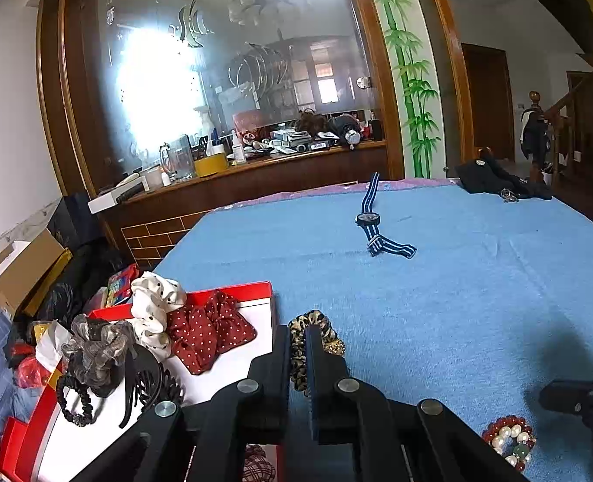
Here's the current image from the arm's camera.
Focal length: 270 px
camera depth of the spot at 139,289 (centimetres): 21
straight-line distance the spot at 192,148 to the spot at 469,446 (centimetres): 99
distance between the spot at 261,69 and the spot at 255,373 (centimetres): 96
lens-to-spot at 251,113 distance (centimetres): 87
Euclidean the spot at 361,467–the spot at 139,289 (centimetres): 23
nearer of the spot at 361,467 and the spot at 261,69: spot at 361,467
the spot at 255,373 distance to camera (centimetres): 9
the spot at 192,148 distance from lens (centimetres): 86
